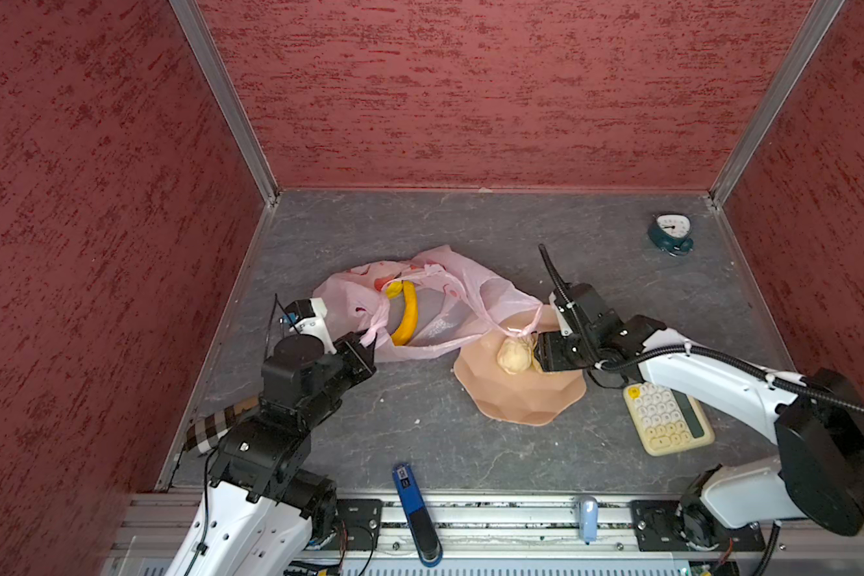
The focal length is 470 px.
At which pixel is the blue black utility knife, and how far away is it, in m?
(428, 547), 0.694 m
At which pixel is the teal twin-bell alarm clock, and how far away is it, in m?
(670, 233), 1.101 m
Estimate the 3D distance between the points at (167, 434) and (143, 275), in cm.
30.6
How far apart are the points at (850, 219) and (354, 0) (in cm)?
99.4
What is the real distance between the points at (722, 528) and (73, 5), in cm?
114.6
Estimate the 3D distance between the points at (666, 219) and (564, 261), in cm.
26.5
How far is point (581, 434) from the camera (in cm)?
85.4
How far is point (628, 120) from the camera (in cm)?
109.7
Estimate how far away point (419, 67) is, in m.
0.988
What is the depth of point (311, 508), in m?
0.639
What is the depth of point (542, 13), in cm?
89.9
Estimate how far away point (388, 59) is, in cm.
97.4
